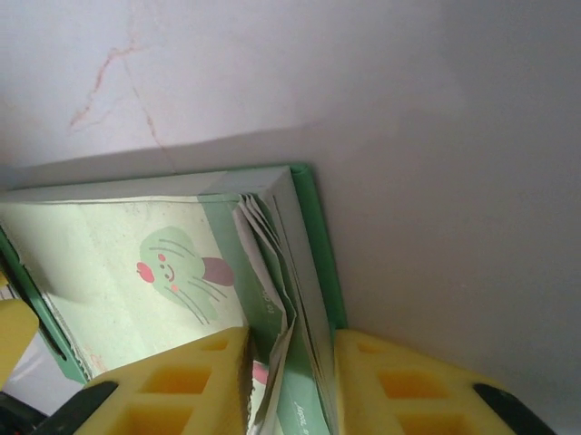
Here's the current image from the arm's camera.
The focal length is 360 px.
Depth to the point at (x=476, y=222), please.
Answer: 63 millimetres
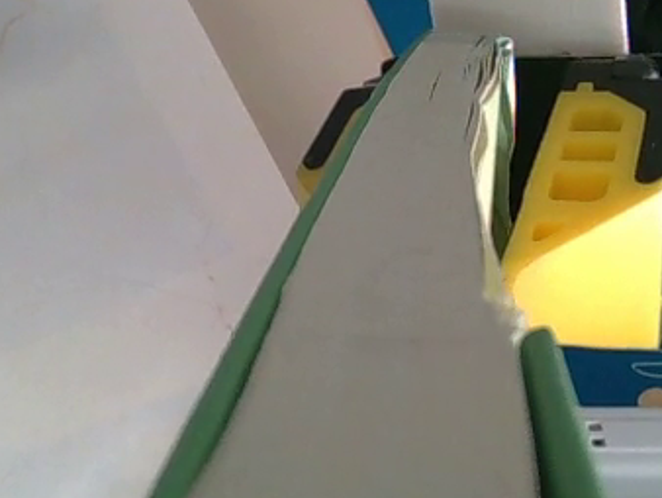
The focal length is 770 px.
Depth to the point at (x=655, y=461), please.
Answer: 422 millimetres
